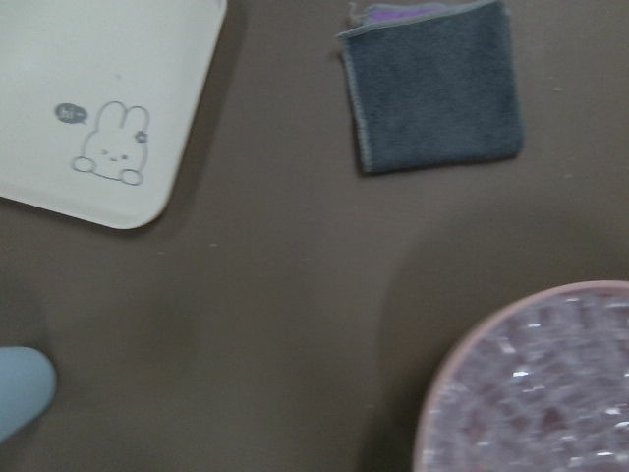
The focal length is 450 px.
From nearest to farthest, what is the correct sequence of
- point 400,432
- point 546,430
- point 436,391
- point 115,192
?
point 436,391
point 546,430
point 400,432
point 115,192

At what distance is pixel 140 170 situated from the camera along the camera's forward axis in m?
0.364

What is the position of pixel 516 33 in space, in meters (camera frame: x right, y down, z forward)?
(0.158, -0.158, 0.357)

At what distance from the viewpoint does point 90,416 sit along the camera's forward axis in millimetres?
353

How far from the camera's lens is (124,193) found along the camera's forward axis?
363 mm

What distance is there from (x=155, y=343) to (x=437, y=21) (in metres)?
0.334

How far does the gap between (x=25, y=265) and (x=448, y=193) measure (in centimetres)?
34.2

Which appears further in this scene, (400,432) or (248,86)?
(248,86)

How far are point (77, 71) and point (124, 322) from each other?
209 mm

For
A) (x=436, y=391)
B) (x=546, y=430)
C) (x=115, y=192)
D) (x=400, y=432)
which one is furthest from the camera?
(x=115, y=192)

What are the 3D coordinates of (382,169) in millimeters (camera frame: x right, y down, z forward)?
(51, -50, 348)

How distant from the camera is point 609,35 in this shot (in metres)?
0.353

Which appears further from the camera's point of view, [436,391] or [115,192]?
[115,192]

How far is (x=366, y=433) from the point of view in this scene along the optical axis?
34.2 centimetres

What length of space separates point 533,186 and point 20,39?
0.434 metres

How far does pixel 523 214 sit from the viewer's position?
348 mm

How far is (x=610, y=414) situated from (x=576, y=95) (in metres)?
0.232

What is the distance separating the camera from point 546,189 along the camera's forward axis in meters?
0.349

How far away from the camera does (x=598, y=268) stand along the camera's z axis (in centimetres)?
34.2

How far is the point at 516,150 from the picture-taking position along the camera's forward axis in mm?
345

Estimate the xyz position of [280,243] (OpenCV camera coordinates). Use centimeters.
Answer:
(-2.8, 0.7, 35.6)

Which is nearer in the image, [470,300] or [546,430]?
[546,430]

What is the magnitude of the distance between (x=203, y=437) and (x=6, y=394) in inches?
5.41
